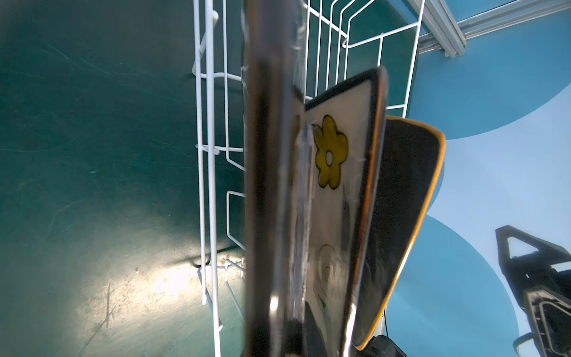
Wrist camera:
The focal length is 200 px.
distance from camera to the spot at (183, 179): 23.4 cm
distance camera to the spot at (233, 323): 32.1 cm
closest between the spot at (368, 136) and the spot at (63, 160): The spot at (368, 136)
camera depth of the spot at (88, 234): 19.1 cm
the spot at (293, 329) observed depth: 6.8 cm
